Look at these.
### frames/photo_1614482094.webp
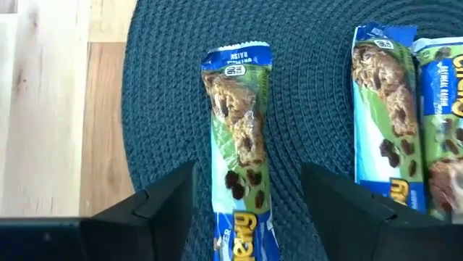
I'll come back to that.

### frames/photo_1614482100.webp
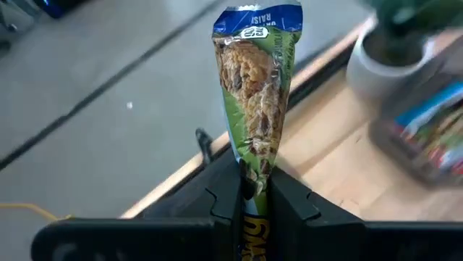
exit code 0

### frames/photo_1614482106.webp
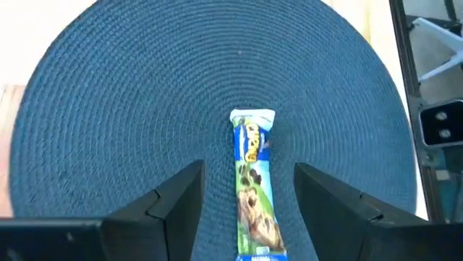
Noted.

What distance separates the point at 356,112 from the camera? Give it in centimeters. 25.1 cm
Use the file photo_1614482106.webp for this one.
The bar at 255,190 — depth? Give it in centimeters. 19.5 cm
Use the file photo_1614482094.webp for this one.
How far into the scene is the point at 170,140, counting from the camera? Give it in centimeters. 13.5 cm
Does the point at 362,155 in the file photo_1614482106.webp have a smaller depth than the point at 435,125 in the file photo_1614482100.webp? yep
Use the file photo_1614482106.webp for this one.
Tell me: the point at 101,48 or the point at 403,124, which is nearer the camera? the point at 101,48
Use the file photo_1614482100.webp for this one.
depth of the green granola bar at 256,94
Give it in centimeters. 9.1 cm
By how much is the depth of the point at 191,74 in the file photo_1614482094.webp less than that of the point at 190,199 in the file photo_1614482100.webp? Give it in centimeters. 19.4 cm
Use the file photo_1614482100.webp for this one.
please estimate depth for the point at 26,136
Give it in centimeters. 171.9 cm
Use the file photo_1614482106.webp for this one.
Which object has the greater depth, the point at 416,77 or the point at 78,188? the point at 416,77
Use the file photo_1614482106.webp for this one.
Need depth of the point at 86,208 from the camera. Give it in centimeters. 18.1 cm
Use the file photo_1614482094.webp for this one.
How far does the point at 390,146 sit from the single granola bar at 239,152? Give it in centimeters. 7.8 cm
